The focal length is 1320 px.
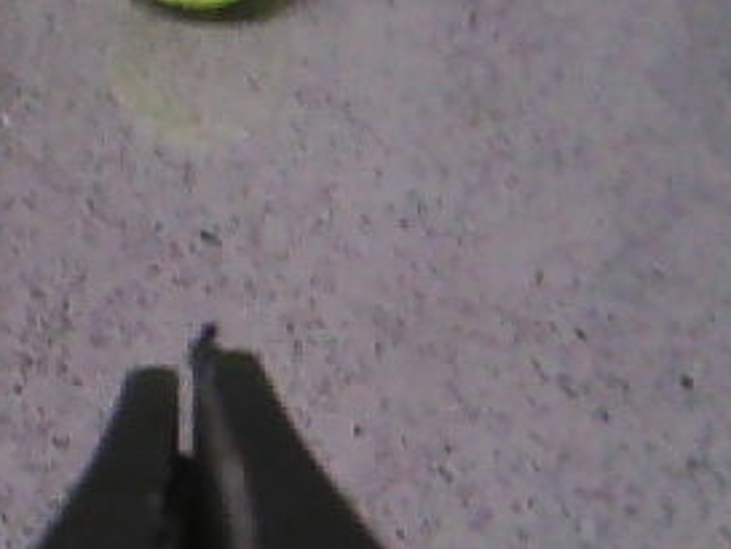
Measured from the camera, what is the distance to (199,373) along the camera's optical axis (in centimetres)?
11.3

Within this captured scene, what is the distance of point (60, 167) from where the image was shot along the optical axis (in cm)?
38.6

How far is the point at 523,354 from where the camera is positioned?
14.04 inches

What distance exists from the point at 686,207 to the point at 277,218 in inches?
4.74

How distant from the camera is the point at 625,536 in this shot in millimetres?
321

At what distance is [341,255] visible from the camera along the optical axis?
0.374m

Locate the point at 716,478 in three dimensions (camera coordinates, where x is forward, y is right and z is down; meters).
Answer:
(0.336, 0.081, 0.046)

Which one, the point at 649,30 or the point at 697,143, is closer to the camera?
the point at 697,143

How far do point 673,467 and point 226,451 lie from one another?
25.6 cm

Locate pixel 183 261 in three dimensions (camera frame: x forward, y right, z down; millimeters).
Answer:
(364, -50, -3)

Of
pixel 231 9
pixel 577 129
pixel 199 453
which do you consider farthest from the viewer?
pixel 231 9

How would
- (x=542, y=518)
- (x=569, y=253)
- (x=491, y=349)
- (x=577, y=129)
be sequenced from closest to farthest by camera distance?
(x=542, y=518), (x=491, y=349), (x=569, y=253), (x=577, y=129)

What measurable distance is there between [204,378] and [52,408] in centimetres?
22.2

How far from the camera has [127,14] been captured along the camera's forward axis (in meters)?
0.447

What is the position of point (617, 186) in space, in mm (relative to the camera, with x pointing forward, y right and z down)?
(410, 74, -27)

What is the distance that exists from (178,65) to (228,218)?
76 mm

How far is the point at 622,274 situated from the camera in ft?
1.254

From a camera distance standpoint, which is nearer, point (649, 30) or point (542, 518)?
point (542, 518)

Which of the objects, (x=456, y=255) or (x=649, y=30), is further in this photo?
(x=649, y=30)

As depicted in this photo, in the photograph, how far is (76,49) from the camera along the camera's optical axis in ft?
1.405

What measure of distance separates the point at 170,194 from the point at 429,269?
78 mm

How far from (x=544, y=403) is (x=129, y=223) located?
0.399 feet

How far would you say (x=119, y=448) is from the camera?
0.097 meters
